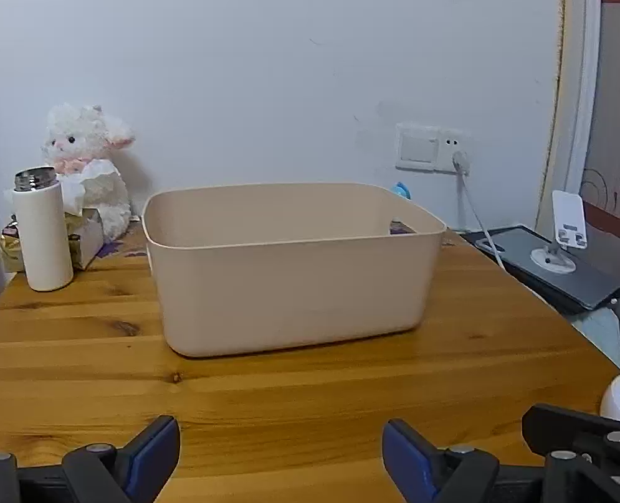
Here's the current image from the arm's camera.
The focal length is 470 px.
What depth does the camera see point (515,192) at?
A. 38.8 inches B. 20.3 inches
A
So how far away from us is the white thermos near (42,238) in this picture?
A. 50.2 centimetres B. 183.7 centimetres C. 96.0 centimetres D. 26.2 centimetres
A
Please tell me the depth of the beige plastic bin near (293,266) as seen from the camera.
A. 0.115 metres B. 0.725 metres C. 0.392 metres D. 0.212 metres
C
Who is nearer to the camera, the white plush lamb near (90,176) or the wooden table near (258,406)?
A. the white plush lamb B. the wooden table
B
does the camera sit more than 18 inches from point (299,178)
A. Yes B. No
A
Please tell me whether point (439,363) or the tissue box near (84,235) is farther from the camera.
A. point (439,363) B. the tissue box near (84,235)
B
